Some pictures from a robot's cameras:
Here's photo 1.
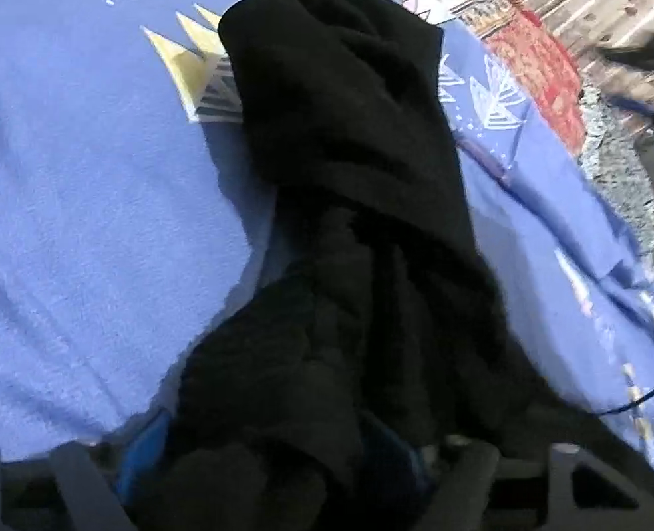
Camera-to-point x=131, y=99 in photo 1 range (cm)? Approximately 20.8 cm
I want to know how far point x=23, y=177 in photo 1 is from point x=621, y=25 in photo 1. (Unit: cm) Approximately 149.7 cm
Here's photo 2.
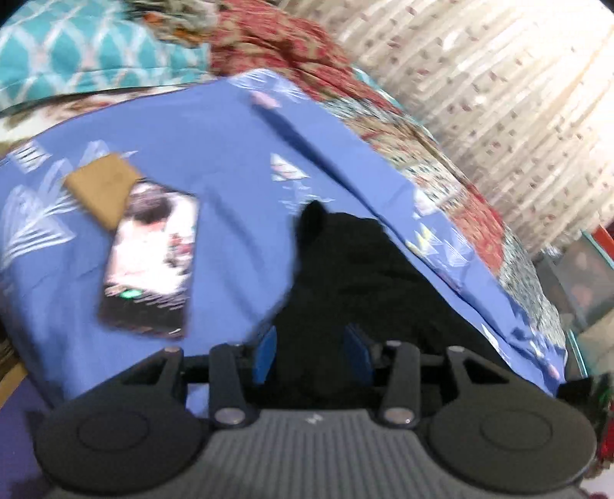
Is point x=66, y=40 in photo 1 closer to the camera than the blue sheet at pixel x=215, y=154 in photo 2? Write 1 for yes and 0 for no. 1
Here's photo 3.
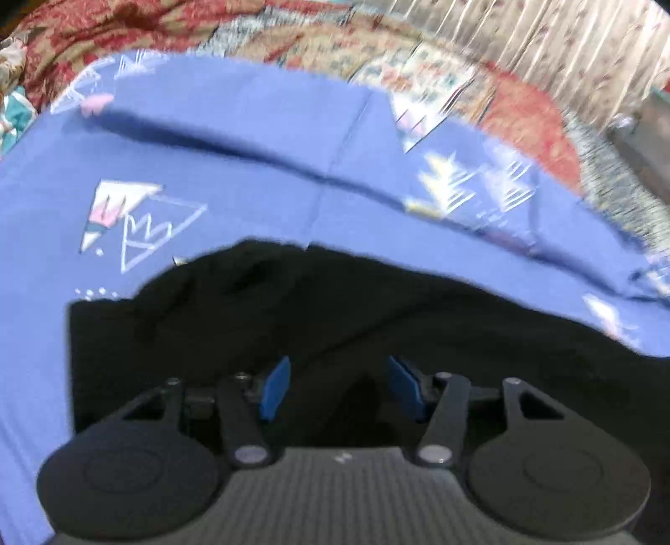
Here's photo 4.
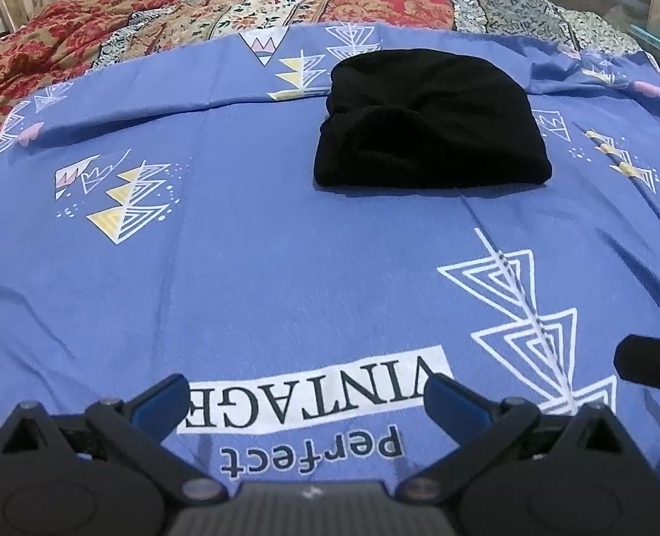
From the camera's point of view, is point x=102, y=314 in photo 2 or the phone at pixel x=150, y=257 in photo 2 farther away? The phone at pixel x=150, y=257 in photo 2
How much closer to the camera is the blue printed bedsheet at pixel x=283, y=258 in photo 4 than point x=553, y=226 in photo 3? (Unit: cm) 6.5 cm
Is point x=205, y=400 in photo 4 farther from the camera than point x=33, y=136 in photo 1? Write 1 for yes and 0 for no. 1
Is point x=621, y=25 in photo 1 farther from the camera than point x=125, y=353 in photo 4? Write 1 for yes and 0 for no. 1
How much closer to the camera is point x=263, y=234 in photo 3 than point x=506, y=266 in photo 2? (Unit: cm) 55.4 cm
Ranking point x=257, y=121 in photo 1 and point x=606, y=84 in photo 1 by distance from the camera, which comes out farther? Point x=606, y=84 in photo 1
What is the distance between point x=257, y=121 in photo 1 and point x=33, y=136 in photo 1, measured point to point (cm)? Approximately 10.4 cm
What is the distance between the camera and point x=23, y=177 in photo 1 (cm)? Approximately 15.1 cm
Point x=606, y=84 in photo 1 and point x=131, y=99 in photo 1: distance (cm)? Approximately 147.2 cm
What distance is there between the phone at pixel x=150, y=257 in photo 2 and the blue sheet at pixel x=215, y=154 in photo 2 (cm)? Approximately 22.2 cm
